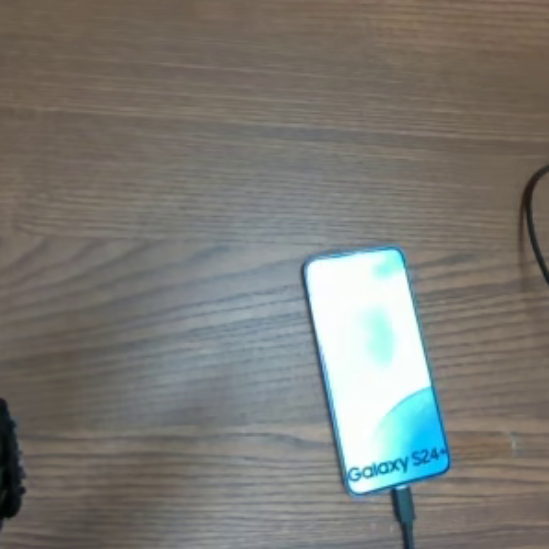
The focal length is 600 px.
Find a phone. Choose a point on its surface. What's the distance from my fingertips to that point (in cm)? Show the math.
Where the fingertips would meet: pixel (300, 430), depth ~ 9.5 cm
Phone: pixel (374, 367), depth ~ 40.5 cm
Ahead = object depth - fingertip depth = 40.5 - 9.5 = 31.0 cm
Right of the fingertips ~ 4.7 cm
Down from the fingertips ~ 6.7 cm
Straight-line distance = sqrt(ahead**2 + right**2 + down**2) = sqrt(31.0**2 + 4.7**2 + 6.7**2) = 32.1 cm
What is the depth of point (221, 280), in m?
0.405
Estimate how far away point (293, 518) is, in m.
0.377
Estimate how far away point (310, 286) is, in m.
0.411
